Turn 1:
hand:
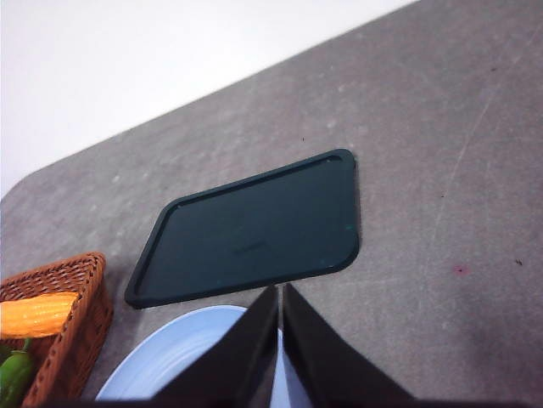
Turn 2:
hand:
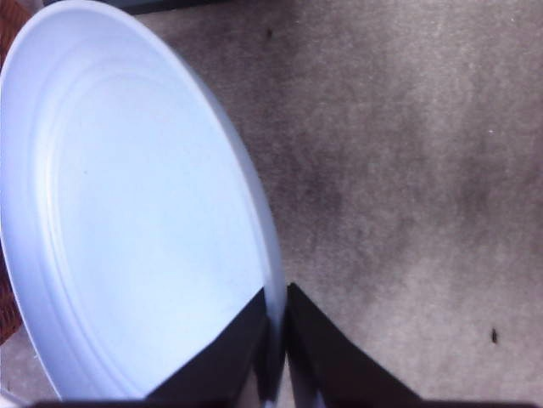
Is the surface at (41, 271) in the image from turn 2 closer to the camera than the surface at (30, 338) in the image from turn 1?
Yes.

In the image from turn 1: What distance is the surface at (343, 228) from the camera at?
35 centimetres.

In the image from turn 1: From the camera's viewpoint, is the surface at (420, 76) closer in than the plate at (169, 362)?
No.

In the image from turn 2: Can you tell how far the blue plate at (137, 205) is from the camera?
17 centimetres.

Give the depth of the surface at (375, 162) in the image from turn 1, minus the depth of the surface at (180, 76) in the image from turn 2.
30 centimetres.

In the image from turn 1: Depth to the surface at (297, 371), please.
9 centimetres.

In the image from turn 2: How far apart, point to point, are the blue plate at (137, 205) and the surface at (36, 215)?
9 centimetres.

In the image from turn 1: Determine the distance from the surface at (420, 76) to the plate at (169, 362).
42 centimetres.

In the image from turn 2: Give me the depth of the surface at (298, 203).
19 centimetres.

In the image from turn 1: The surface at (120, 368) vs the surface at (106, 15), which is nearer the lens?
The surface at (120, 368).

